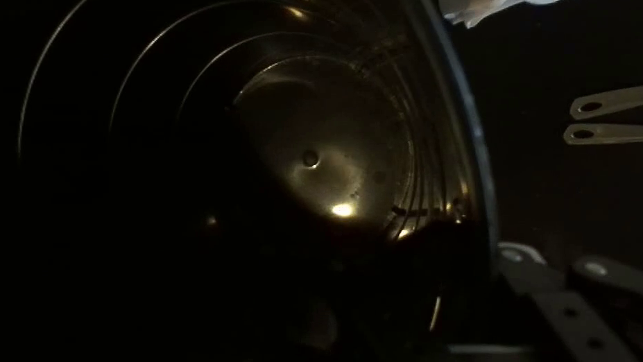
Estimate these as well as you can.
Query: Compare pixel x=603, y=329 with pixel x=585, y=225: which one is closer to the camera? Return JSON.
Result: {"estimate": "pixel x=603, y=329"}
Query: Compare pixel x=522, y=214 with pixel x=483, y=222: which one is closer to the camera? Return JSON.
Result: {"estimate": "pixel x=483, y=222"}
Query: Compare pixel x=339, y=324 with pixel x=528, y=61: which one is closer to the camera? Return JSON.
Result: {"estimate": "pixel x=339, y=324"}
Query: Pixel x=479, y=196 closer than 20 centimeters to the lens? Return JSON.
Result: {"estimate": true}
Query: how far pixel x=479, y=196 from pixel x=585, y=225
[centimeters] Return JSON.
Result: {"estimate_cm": 40.1}
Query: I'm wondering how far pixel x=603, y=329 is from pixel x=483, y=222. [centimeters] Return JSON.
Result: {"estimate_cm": 3.1}
